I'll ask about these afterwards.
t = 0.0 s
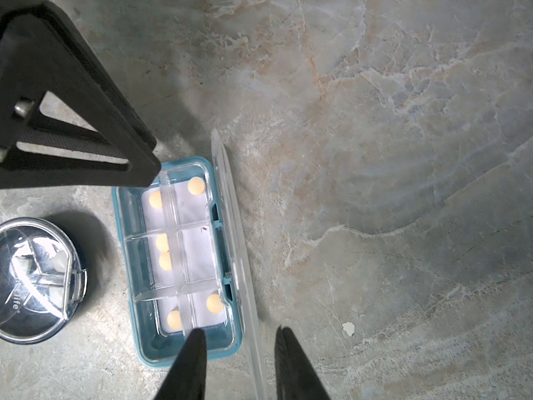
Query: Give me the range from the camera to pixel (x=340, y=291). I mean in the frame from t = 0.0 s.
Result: 196 mm
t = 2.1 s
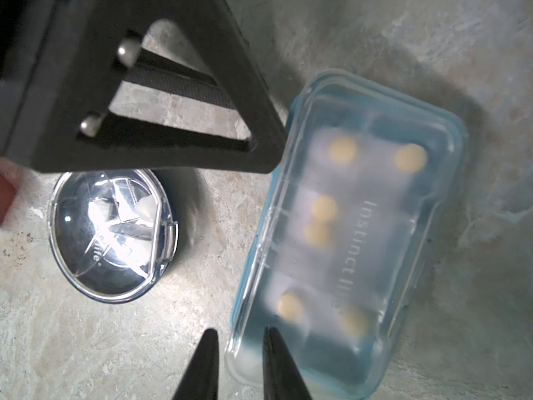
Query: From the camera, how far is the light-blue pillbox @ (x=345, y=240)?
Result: 131 mm
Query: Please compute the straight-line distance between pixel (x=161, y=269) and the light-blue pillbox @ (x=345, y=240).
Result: 91 mm
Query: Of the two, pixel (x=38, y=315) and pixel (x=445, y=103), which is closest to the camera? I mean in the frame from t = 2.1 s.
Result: pixel (x=445, y=103)
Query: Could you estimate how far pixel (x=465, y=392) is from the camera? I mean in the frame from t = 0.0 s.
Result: 202 mm
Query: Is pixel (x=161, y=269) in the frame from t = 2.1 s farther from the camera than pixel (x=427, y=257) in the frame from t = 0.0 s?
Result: no
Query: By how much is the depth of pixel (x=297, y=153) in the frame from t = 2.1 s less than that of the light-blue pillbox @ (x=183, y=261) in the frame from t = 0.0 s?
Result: 63 mm
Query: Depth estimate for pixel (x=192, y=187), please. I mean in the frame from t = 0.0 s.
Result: 185 mm
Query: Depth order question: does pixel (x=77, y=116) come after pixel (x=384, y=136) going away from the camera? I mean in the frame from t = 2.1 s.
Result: no
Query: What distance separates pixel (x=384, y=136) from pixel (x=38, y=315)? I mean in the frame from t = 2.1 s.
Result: 225 mm
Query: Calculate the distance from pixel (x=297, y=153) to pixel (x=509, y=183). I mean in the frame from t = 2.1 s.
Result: 94 mm
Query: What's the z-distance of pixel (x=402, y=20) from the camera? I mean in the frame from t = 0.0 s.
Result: 198 mm
